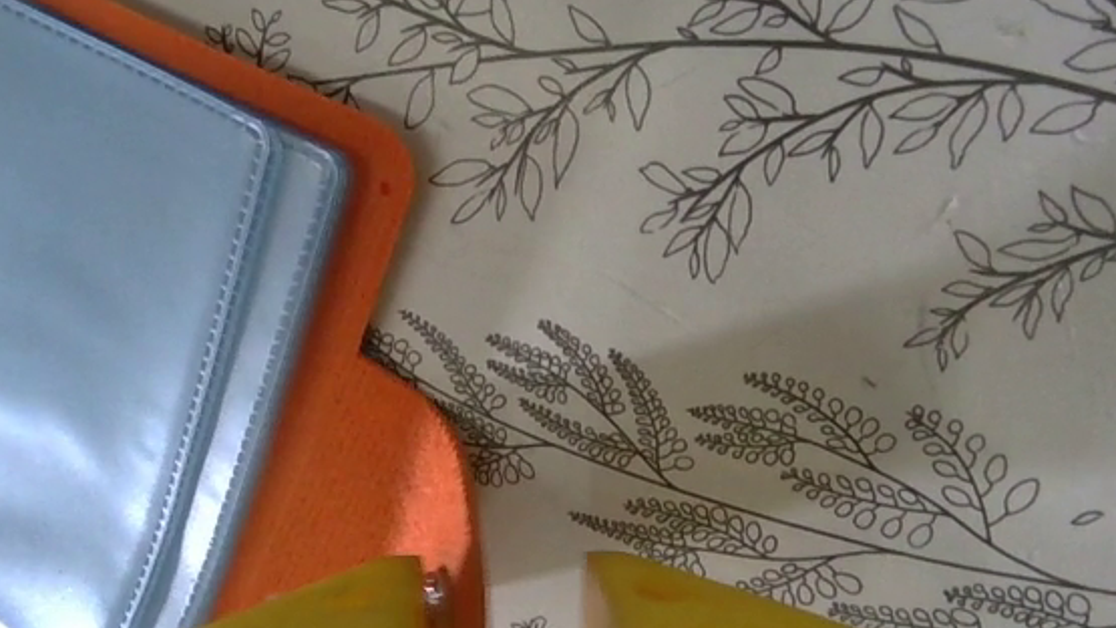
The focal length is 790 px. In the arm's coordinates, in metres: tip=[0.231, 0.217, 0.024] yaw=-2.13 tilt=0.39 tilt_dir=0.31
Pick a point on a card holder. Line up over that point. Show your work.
Card holder: at (73, 359)
Spot straight below the gripper: (535, 538)
Offset right in the picture ≈ -0.063 m
Offset up in the picture ≈ 0.025 m
Picture right, in the arm's axes = (cos(yaw), sin(yaw)) = (cos(-2.13), sin(-2.13)) = (-0.531, -0.848)
Picture up, in the arm's axes = (-sin(yaw), cos(yaw)) = (0.848, -0.531)
Move = offset right · picture right + offset up · picture up = -0.063 · (-0.531, -0.848) + 0.025 · (0.848, -0.531) = (0.055, 0.040) m
New position = tip + move = (0.231, 0.217) + (0.055, 0.040) = (0.286, 0.257) m
Length of the move = √(0.055² + 0.040²) = 0.068 m
Lined up already (within 0.02 m)? 0.068 ≥ 0.02, so no
